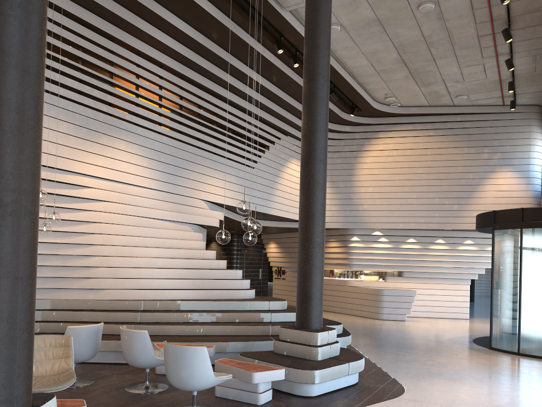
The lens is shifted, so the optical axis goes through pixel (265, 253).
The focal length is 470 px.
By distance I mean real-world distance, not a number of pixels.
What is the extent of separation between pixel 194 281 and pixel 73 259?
2.04 m

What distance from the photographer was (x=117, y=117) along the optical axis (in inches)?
312

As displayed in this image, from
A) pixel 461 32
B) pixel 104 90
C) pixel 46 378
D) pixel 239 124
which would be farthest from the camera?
pixel 239 124

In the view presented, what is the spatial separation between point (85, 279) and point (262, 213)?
5863 mm

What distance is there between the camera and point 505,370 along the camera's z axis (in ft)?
24.3

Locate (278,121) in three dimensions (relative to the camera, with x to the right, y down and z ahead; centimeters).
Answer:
(33, -351, 1238)

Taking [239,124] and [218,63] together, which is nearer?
[218,63]

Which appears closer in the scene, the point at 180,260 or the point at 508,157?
the point at 180,260

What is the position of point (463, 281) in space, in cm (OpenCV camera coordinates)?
(626, 85, 1472)

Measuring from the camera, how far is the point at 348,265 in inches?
585

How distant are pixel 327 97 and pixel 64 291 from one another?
506 cm

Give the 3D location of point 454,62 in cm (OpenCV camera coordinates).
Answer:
(417, -423, 1031)

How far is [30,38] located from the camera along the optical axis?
2633mm

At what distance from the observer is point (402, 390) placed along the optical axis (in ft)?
19.9

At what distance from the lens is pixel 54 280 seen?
7.44 m

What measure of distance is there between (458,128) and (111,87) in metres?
9.87

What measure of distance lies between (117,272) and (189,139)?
326 cm

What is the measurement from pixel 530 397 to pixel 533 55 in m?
7.58

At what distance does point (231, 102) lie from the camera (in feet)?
35.0

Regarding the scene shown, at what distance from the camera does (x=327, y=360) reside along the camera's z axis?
6101 mm

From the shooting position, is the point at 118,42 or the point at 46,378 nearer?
the point at 46,378

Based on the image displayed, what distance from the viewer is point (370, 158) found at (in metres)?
14.0

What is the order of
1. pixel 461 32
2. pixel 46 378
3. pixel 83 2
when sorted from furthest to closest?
pixel 461 32, pixel 83 2, pixel 46 378
